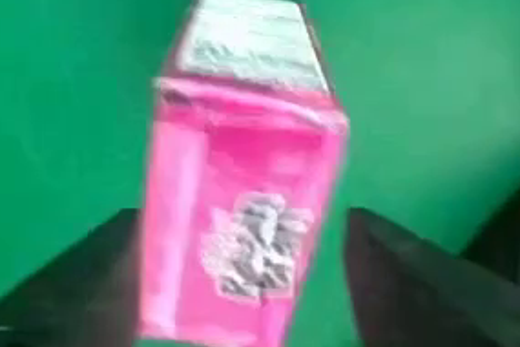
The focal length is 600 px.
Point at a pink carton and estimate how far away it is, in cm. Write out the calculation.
Location: (250, 117)
Opposite edges: (150, 157), (330, 188)
Size in pixels = √((330 − 150)² + (188 − 157)²) = 183 px
Physical size ≈ 4.1 cm
Distance from the camera = focal length × physical size / size in pixels = 600 × 4.1 / 183 = 13.4 cm
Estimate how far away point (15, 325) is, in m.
0.065
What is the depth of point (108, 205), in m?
0.278
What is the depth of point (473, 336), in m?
0.065
